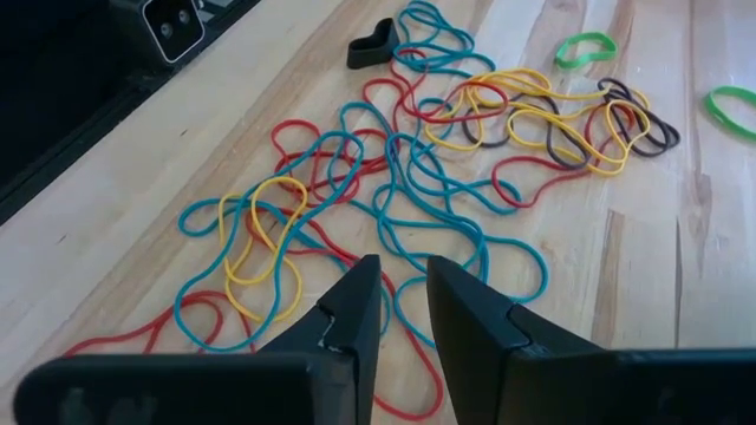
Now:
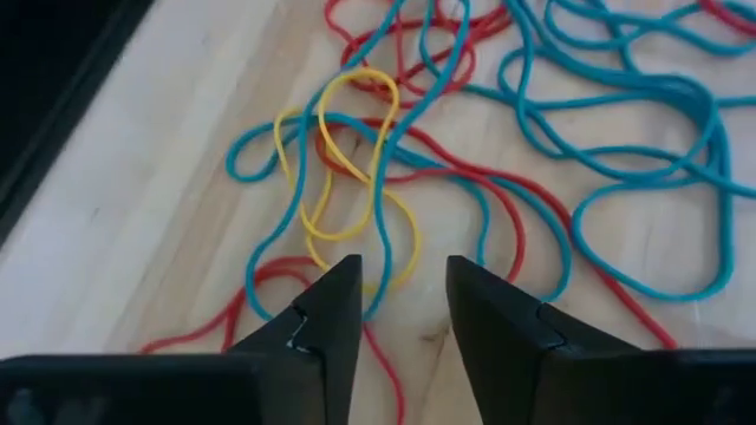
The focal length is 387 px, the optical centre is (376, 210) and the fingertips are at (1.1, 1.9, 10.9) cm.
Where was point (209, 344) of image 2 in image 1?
[135, 345]
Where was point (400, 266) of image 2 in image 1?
[283, 309]
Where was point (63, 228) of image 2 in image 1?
[32, 244]
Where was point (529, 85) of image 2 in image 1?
[389, 207]
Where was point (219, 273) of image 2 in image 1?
[155, 295]
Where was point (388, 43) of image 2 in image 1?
[308, 162]
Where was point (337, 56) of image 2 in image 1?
[273, 163]
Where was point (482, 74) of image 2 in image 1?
[362, 195]
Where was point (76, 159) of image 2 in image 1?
[57, 195]
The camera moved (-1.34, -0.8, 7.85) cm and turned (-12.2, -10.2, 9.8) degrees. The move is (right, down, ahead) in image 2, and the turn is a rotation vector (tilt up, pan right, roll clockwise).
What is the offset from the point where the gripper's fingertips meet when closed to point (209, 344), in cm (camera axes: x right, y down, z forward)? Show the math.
In image 1: (135, 345)
Lens distortion: small
Corrected for the turn = (135, 345) rotated by (12.2, 10.2, -9.8) degrees = (247, 279)
Disparity in y = 279 − 344 = -65 px
Pixels from centre = 279 − 210 = 69 px
Depth = (focal length × move down − pixels from centre × move ahead) ÷ disparity = (387 × (-0.8) − 69 × 7.85) ÷ (-65) = (-309.6 − 541.65) ÷ (-65) = -851.25 ÷ (-65) = 13.1 cm
Right of the camera = (x − centre x) × depth ÷ focal length = (209 − 376) × 13.1 ÷ 387 = -5.7 cm
Down from the camera = (y − centre y) × depth ÷ focal length = (344 − 210) × 13.1 ÷ 387 = 4.5 cm
From the fingertips = (right, down, depth) − fingertips = (-5.7, 4.5, 13.1) − (1.1, 1.9, 10.9) = (-6.8, 2.6, 2.2) cm
Is that point where the fingertips would close? no
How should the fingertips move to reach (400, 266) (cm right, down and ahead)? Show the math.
In image 1: (283, 309)
Lens distortion: small
Corrected for the turn = (283, 309) rotated by (12.2, 10.2, -9.8) degrees = (366, 231)
Disparity in y = 231 − 266 = -35 px
Pixels from centre = 231 − 210 = 21 px
Depth = (focal length × move down − pixels from centre × move ahead) ÷ disparity = (387 × (-0.8) − 21 × 7.85) ÷ (-35) = (-309.6 − 164.85) ÷ (-35) = -474.45 ÷ (-35) = 13.6 cm
Right of the camera = (x − centre x) × depth ÷ focal length = (400 − 376) × 13.6 ÷ 387 = 0.8 cm
Down from the camera = (y − centre y) × depth ÷ focal length = (266 − 210) × 13.6 ÷ 387 = 2.0 cm
From the fingertips = (right, down, depth) − fingertips = (0.8, 2.0, 13.6) − (1.1, 1.9, 10.9) = (-0.3, 0.1, 2.7) cm
Is that point where the fingertips would close? no
